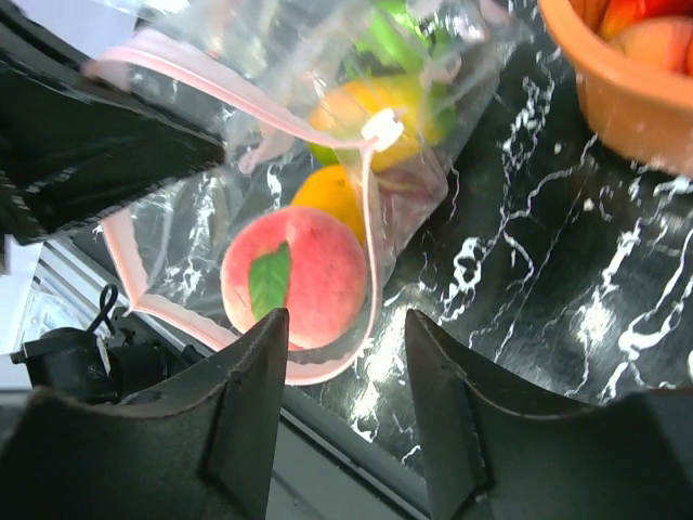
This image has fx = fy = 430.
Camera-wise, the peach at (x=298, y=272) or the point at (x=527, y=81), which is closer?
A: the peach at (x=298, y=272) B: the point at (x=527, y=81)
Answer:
A: the peach at (x=298, y=272)
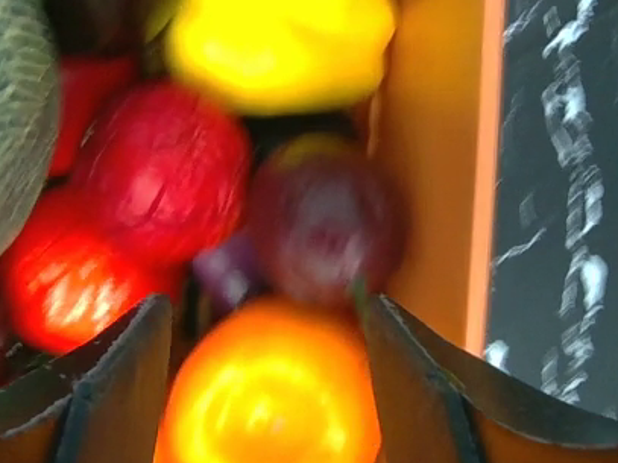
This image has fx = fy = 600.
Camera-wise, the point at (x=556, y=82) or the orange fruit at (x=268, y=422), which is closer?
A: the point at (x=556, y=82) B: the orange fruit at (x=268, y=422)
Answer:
B: the orange fruit at (x=268, y=422)
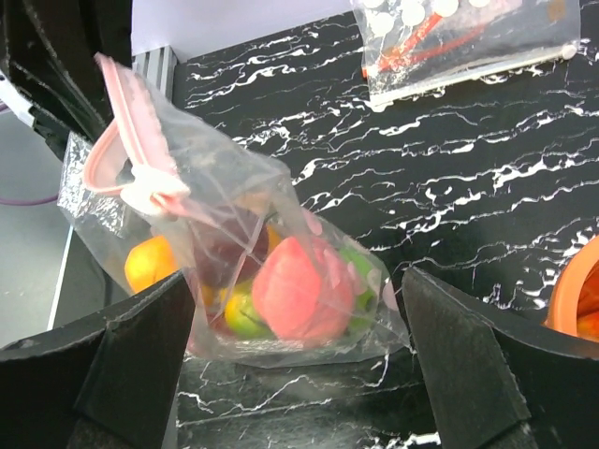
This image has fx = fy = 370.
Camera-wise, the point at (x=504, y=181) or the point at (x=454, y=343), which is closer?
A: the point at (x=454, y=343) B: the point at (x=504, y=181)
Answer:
A: the point at (x=454, y=343)
